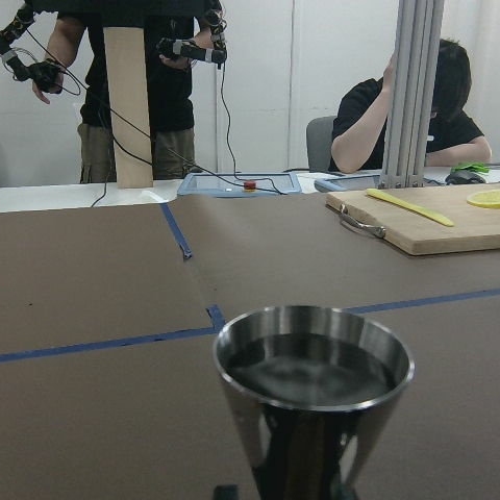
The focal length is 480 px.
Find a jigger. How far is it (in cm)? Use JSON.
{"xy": [316, 377], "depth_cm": 18.2}
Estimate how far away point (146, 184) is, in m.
1.306
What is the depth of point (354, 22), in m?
2.643
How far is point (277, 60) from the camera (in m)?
2.590
